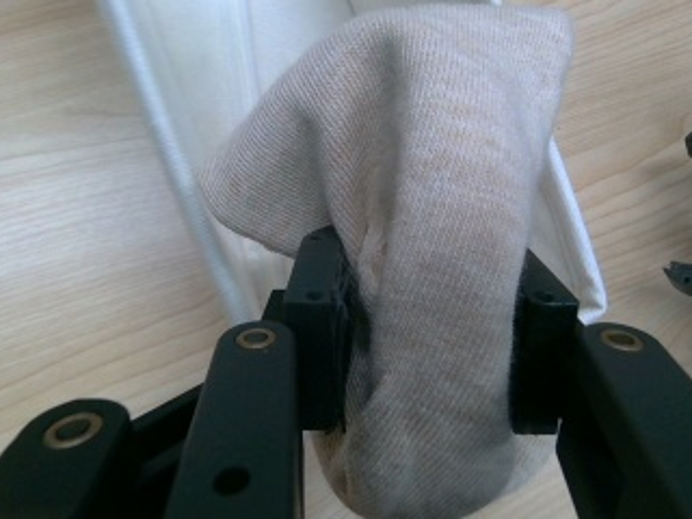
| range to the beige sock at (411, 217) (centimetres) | 7.9 |
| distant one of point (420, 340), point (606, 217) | point (606, 217) |
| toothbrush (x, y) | not visible |
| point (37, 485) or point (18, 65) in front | point (37, 485) |
